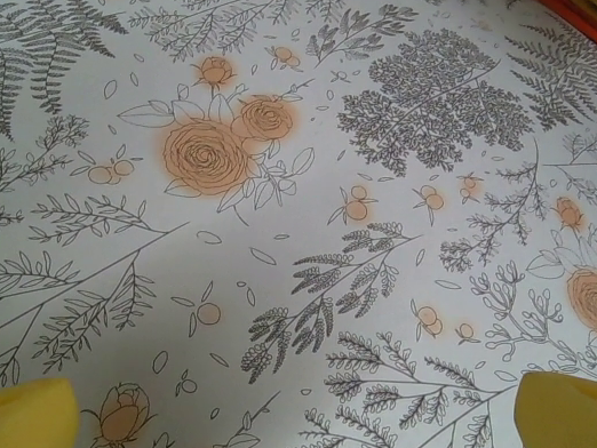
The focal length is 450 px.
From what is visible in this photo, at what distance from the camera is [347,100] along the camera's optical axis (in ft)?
0.843

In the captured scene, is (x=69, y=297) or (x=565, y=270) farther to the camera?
(x=565, y=270)

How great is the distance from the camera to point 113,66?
0.221 meters

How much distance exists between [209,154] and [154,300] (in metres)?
0.076

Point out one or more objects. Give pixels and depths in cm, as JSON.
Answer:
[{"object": "table cover", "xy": [262, 244], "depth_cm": 19.7}]

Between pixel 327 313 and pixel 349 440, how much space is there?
0.050 meters

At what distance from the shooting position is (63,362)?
15.2cm

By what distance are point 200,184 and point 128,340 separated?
0.248 ft

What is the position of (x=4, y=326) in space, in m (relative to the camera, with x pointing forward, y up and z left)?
(0.152, -0.036, 0.104)

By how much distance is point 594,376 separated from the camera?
215 millimetres

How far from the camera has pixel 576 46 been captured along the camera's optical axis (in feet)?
1.198

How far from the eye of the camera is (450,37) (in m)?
0.318

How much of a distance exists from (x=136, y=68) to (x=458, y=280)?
0.632 feet

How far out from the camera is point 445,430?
0.181 m

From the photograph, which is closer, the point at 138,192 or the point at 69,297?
the point at 69,297

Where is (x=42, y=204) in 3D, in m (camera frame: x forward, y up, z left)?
(0.177, 0.008, 0.104)

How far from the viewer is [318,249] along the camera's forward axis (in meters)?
0.204

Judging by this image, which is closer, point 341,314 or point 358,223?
point 341,314
